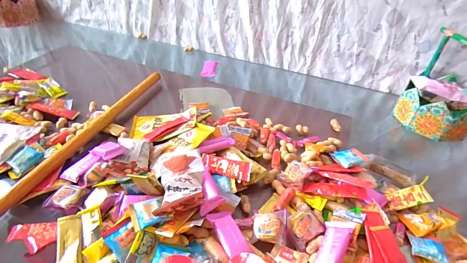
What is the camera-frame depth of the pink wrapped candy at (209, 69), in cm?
85.5
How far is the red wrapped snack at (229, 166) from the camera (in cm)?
50.1
